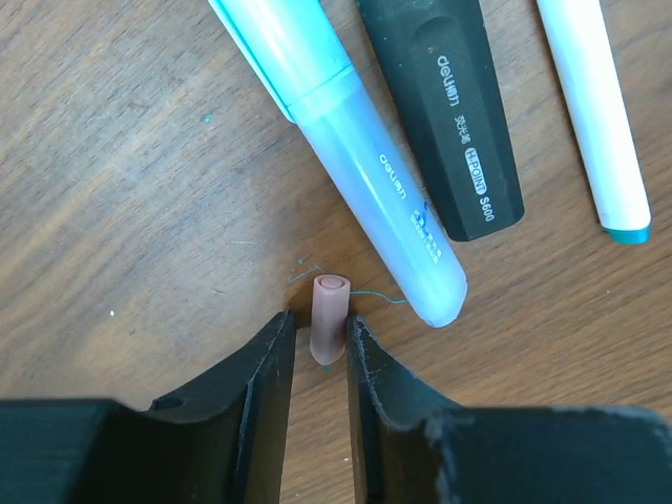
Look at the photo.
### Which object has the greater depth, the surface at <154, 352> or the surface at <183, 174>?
surface at <154, 352>

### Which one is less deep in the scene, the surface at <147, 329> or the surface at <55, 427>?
surface at <55, 427>

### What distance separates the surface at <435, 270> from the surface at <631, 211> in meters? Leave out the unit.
0.061

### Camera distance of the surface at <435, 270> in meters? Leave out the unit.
0.121

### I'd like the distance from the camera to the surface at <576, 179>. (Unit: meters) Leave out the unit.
0.127

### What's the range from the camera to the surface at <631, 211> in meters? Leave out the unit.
0.121

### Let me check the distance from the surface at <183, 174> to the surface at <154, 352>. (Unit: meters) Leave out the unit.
0.073

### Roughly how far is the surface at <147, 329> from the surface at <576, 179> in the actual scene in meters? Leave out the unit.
0.158

